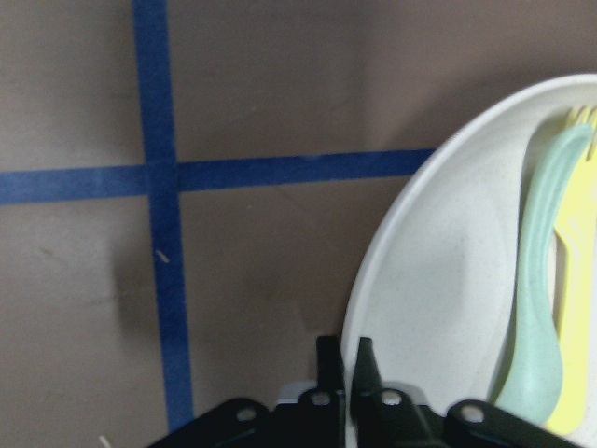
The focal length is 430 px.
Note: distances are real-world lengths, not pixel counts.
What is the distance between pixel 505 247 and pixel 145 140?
0.15m

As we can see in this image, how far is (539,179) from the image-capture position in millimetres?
175

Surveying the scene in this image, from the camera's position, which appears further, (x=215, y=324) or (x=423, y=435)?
(x=215, y=324)

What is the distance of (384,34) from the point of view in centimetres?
15.7

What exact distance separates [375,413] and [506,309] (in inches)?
4.17

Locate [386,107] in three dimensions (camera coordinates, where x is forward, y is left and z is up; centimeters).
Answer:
(16.4, -3.3, 4.5)

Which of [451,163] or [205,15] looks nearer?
[205,15]

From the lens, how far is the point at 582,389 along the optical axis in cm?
20.5

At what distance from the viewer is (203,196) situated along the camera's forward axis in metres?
0.15

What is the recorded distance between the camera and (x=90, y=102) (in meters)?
0.13

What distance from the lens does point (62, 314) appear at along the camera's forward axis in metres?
0.15

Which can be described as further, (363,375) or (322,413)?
(363,375)

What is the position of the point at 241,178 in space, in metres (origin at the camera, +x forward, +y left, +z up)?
(0.154, 0.021, 0.017)

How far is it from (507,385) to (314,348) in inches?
3.47

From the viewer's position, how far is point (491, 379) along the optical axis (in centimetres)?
19.1

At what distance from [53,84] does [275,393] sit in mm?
138

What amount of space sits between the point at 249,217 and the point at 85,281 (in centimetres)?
5.9

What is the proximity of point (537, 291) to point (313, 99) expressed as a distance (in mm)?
125

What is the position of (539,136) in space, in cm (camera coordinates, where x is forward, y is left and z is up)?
(17.2, -9.5, 3.5)

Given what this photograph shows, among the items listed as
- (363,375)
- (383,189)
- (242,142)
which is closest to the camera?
(363,375)

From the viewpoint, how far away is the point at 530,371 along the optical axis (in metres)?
0.19

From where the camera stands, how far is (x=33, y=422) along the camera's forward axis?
15.2 centimetres

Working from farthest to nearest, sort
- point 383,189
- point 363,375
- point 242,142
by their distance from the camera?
point 383,189
point 242,142
point 363,375
